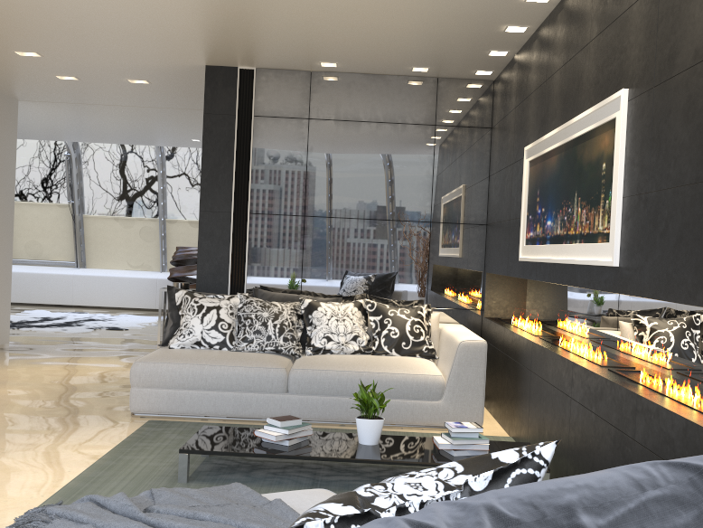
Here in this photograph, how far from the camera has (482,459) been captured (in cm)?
153

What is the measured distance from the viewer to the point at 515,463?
1.49 meters

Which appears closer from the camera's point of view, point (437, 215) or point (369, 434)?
point (369, 434)

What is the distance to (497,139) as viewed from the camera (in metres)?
6.92

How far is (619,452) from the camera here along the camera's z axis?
3486 mm

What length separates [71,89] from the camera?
28.9 ft

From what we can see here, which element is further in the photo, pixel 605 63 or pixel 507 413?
pixel 507 413

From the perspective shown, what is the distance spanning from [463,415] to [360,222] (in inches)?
85.0

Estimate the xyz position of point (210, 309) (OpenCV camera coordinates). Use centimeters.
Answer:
(-114, 37, 648)

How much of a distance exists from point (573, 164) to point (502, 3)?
128cm

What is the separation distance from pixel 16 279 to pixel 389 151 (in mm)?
10102

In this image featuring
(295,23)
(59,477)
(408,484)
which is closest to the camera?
(408,484)

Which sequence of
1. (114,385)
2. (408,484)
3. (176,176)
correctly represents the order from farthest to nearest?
(176,176) → (114,385) → (408,484)

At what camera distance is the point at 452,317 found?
7274 millimetres

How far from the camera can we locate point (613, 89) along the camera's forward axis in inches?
150

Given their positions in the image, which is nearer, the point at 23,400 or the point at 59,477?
the point at 59,477

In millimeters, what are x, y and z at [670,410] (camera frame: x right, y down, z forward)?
(1188, 548, 2962)

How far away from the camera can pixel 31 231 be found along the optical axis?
15.2m

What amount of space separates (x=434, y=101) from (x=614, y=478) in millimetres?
6236

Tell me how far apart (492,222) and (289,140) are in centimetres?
196

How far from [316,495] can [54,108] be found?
341 inches

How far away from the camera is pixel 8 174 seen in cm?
950

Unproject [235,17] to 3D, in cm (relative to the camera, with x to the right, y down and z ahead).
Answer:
(-82, -174, 568)
